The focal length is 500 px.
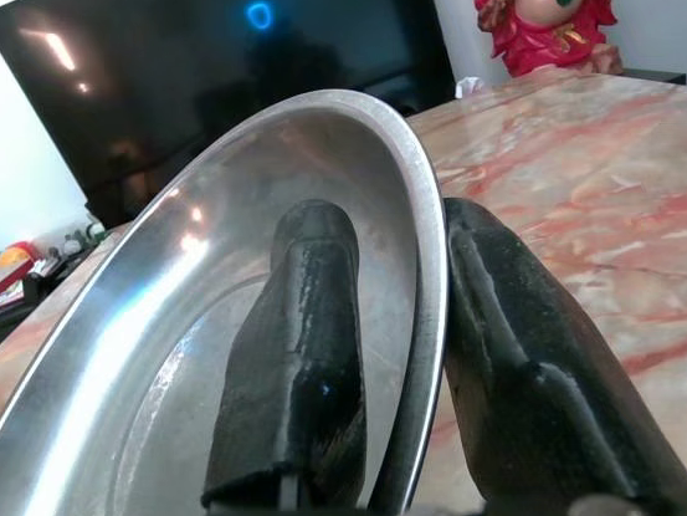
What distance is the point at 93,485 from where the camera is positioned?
0.19 metres

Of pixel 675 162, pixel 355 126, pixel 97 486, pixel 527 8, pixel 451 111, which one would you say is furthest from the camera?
pixel 527 8

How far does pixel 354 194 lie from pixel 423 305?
0.268 feet

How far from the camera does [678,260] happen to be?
0.29m

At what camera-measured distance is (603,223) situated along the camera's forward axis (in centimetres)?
35.4

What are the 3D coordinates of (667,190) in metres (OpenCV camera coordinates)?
(0.236, -0.049, 0.362)

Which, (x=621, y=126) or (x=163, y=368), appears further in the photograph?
(x=621, y=126)

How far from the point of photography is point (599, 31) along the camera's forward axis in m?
1.22

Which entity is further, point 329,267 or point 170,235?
point 170,235

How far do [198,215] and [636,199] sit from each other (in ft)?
1.04

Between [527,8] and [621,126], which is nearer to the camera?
[621,126]

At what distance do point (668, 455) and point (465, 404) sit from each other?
0.03 meters

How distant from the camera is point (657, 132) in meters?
0.46

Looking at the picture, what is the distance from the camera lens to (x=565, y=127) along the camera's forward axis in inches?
22.29

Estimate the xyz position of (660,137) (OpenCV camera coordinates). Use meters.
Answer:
(0.288, -0.110, 0.450)

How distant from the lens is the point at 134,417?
196 millimetres

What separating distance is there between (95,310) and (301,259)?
0.18 m

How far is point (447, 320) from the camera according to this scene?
0.07m

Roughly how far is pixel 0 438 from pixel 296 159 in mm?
160

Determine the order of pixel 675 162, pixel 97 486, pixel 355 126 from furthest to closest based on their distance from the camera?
pixel 675 162 > pixel 97 486 > pixel 355 126

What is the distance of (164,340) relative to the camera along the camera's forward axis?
211mm

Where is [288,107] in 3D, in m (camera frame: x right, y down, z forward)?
(-0.018, -0.051, 0.167)

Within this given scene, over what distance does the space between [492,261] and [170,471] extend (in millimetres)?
142
